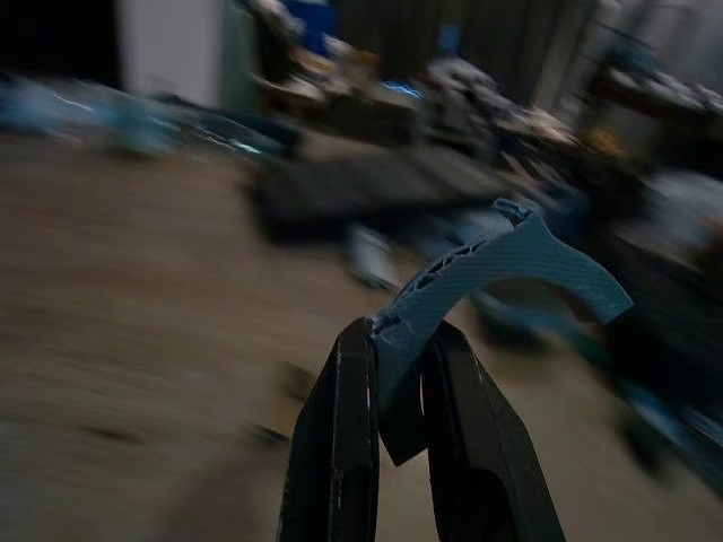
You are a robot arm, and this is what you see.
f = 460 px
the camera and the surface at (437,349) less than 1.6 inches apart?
no

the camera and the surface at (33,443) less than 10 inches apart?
yes

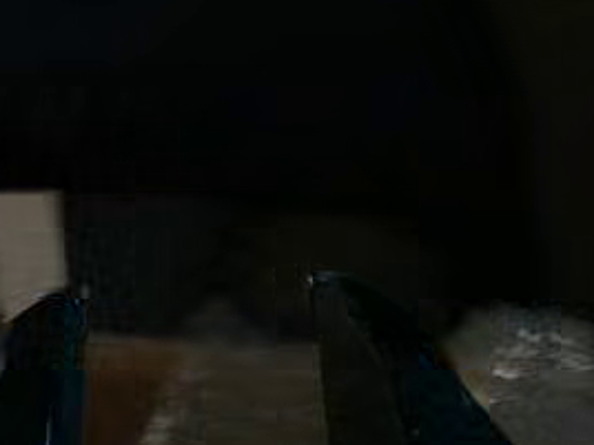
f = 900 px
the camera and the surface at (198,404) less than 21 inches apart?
yes

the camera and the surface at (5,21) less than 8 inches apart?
no

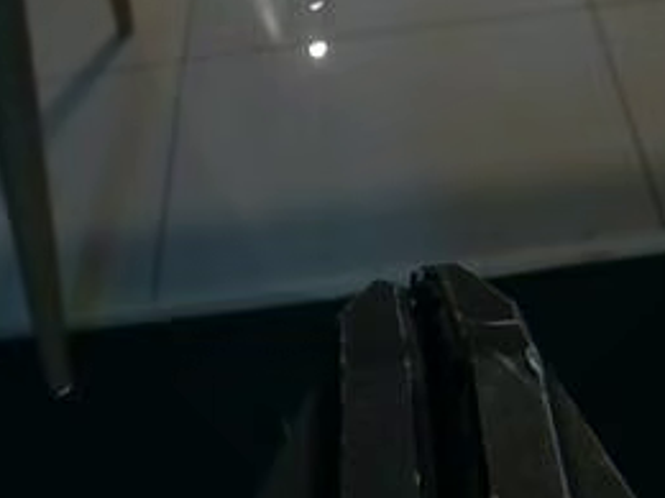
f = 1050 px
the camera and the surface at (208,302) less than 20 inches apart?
no

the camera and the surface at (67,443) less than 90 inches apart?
yes

